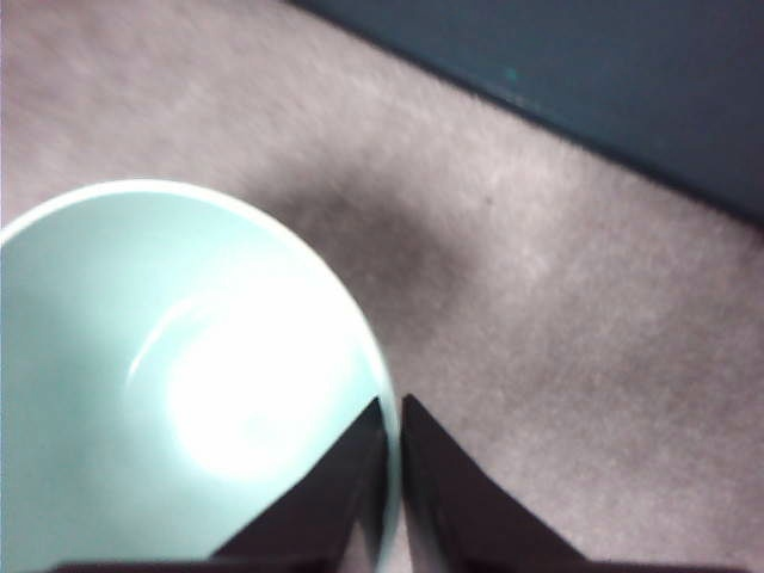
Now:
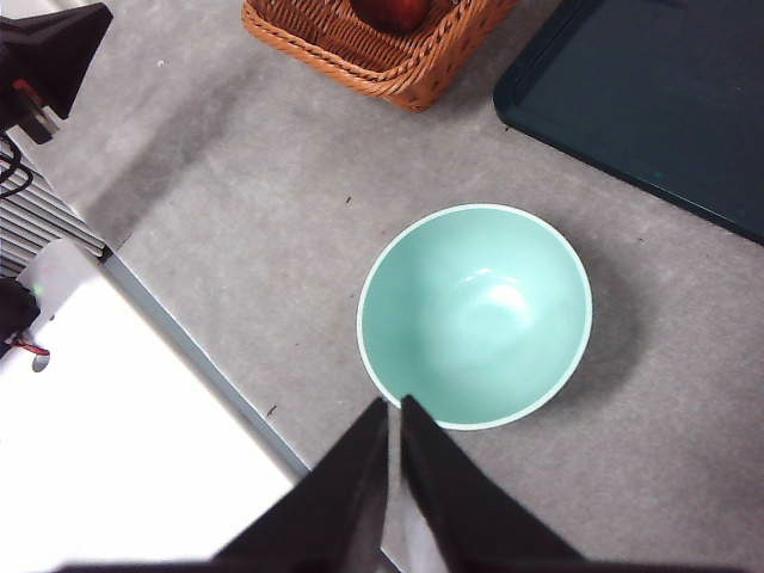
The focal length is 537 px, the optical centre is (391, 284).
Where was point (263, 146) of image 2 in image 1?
out of view
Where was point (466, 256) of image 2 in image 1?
[164, 280]
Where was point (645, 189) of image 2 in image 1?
[490, 101]
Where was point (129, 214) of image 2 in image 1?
out of view
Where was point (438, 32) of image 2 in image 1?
out of view
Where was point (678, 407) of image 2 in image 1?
[570, 509]
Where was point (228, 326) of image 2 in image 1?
out of view
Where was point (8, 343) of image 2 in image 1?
out of view
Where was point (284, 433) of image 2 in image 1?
out of view
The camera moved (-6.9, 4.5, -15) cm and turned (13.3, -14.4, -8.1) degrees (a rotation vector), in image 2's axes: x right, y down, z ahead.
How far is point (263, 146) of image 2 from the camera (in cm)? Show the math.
Match in image 1: out of view, so can't triangulate
Estimated depth ≈ 44.3 cm
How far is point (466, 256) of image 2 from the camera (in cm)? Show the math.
Match in image 1: (164, 280)
Lens distortion: small
Corrected for the turn = (164, 280) rotated by (-13.3, 14.4, 8.1) degrees = (302, 381)
Disparity in x = 302 - 466 = -164 px
Pixels from centre = 302 - 391 = -89 px
Depth = (focal length * move right - pixels from centre * move ahead) / disparity = (537 * (-6.9) - (-89) * (-15)) / (-164) = (-3705.3 - 1335) / (-164) = -5040.3 / (-164) = 30.7 cm
